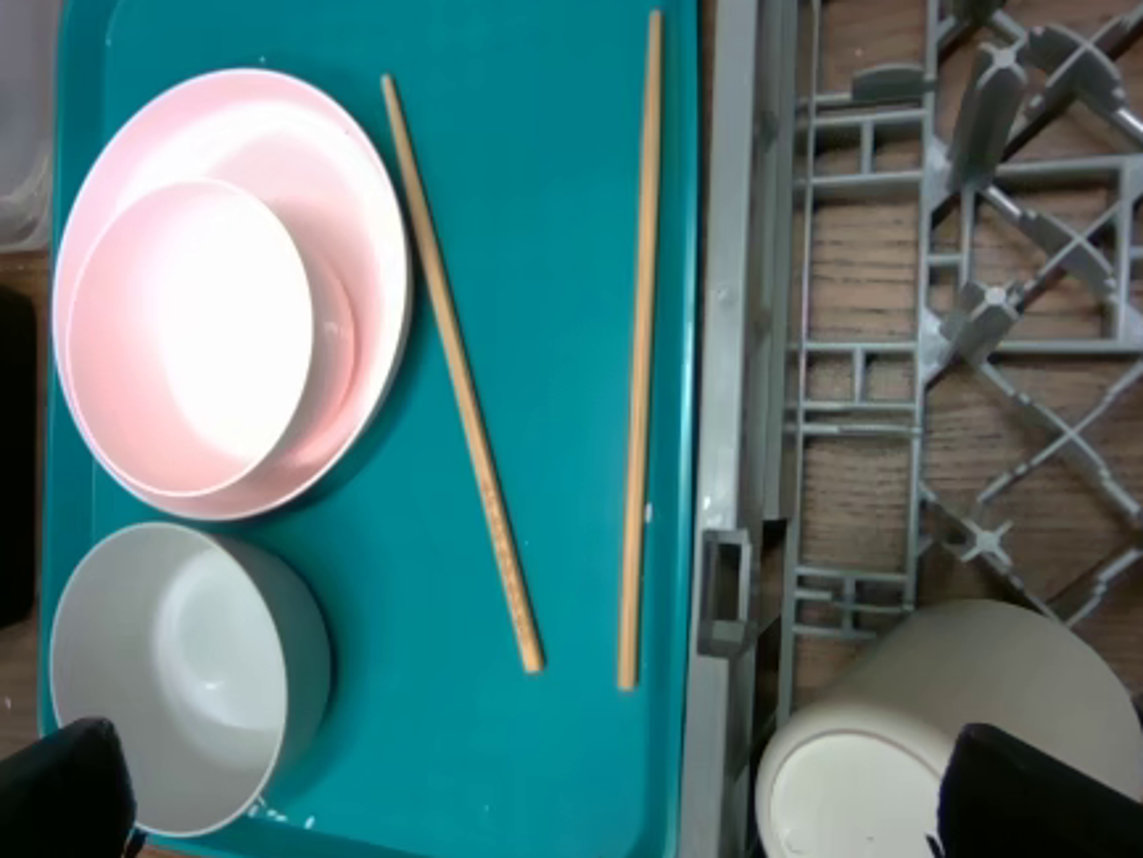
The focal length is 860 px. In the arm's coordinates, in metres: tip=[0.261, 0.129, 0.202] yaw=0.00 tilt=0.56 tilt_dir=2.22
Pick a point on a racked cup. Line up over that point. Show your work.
Racked cup: at (885, 803)
Spot straight below the gripper: (702, 612)
Gap right in the image ≈ 0.039 m
Gap up in the image ≈ -0.036 m
Image right, in the arm's axes = (cos(yaw), sin(yaw)) = (cos(0.00), sin(0.00)) = (1.000, 0.000)
Image up, in the arm's axes = (-sin(yaw), cos(yaw)) = (0.000, 1.000)
Move = gap right × image right + gap up × image up = 0.039 × (1.000, 0.000) + (-0.036) × (0.000, 1.000) = (0.039, -0.036) m
New position = tip + move = (0.261, 0.129) + (0.039, -0.036) = (0.300, 0.093) m
Length of the move = √(0.039² + (-0.036)²) = 0.053 m
Lined up before moving (within 0.02 m)? 0.053 ≥ 0.02, so no
